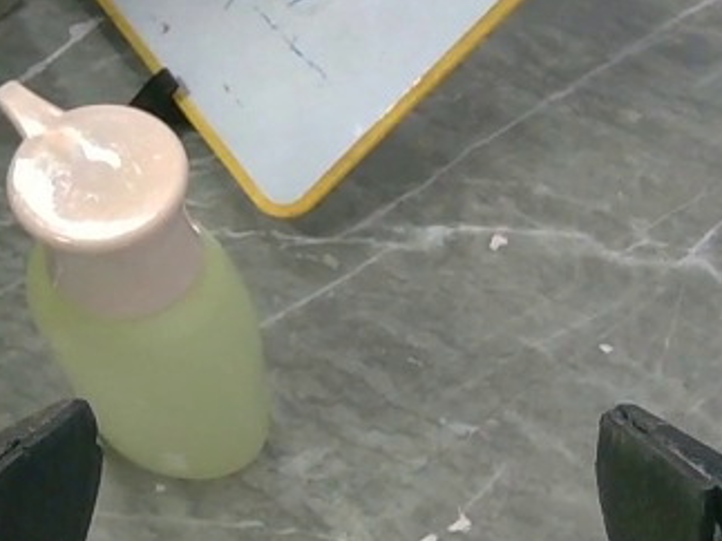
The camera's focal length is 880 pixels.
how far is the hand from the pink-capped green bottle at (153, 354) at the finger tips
~0.143m.
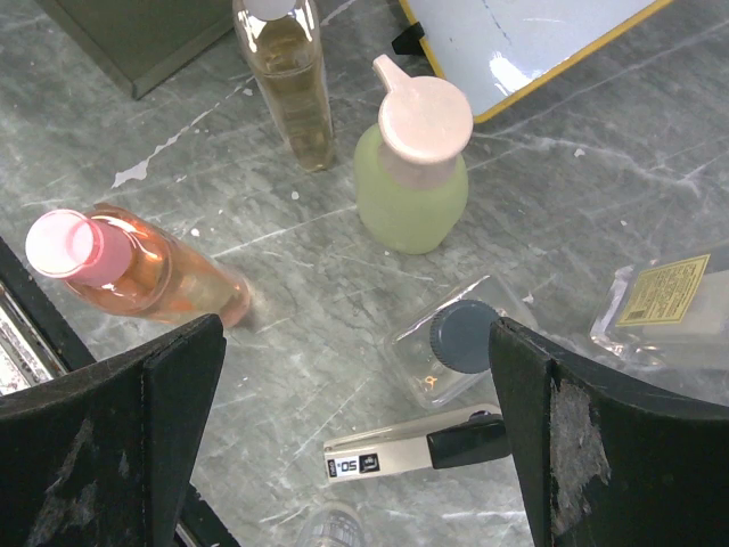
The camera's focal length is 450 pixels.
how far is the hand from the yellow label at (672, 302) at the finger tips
~0.246m.
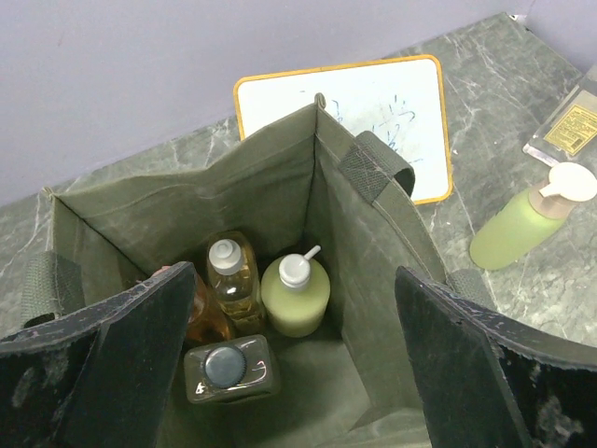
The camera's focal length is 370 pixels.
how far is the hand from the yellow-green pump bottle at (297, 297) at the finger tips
~0.236m.
